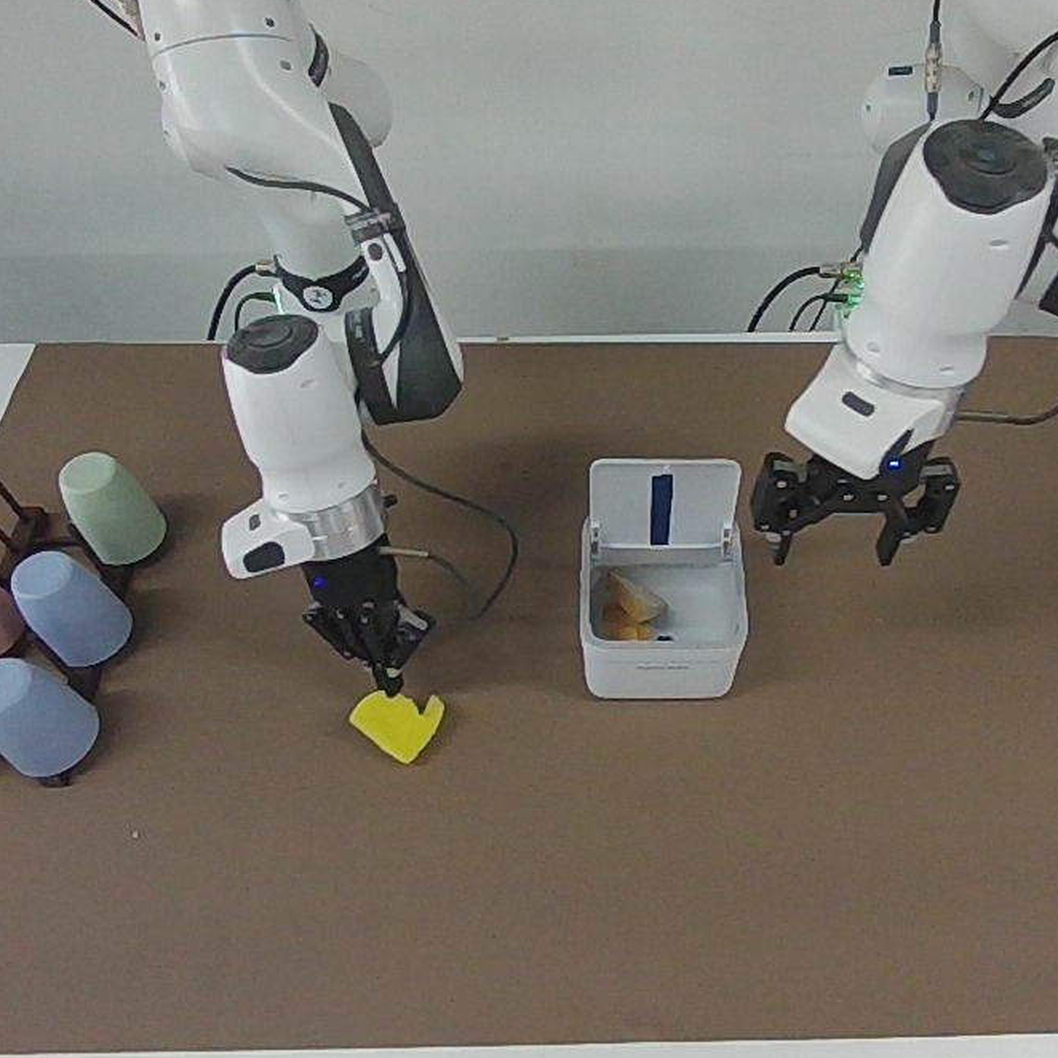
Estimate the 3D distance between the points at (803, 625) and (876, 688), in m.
0.10
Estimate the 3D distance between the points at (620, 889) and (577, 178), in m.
1.33
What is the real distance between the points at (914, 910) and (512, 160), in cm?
141.1
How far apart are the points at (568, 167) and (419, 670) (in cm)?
112.1
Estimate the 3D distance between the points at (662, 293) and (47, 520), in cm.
127.4
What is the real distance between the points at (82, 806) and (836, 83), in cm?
150.7
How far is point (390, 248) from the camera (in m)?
0.79
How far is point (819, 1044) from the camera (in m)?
0.78
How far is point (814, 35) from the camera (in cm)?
158.3
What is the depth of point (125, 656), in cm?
96.5
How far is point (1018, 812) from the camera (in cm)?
89.7
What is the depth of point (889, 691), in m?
0.97
